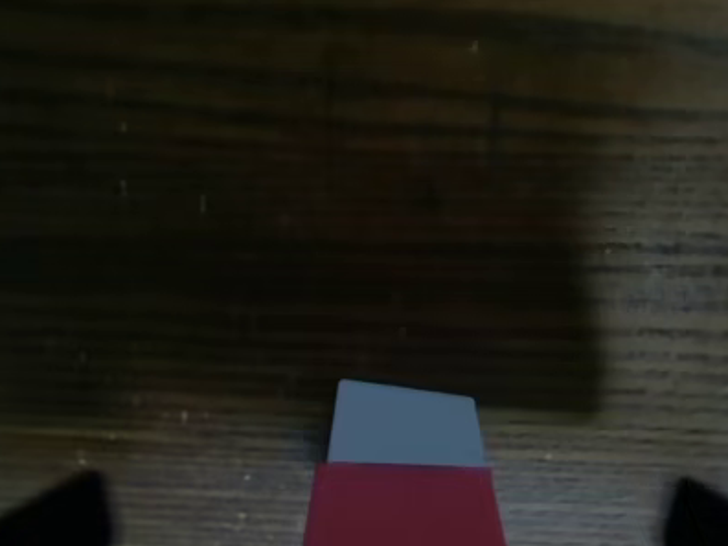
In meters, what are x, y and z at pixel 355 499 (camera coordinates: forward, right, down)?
(0.080, -0.001, 0.031)

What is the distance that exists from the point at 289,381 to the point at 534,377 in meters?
0.045

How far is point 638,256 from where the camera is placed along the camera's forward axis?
100mm

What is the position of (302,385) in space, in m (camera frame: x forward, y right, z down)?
(0.111, -0.011, 0.021)

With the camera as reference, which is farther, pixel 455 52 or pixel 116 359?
pixel 116 359

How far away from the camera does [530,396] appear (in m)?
0.110

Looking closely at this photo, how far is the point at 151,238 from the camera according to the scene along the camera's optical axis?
102 millimetres

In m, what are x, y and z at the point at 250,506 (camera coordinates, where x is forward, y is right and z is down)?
(0.122, -0.023, 0.048)

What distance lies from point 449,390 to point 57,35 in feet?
0.284

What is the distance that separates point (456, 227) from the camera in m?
0.099

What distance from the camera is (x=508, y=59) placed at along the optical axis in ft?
0.293

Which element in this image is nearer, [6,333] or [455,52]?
[455,52]

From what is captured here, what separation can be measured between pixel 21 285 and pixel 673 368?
0.118 meters

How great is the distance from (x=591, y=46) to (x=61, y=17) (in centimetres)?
7.9

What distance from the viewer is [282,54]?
3.56 inches

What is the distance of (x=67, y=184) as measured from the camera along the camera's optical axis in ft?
0.325

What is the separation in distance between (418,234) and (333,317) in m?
0.021

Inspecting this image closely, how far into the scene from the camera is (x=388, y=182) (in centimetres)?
9.7

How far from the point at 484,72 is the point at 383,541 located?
2.67 inches

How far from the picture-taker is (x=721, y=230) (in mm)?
98
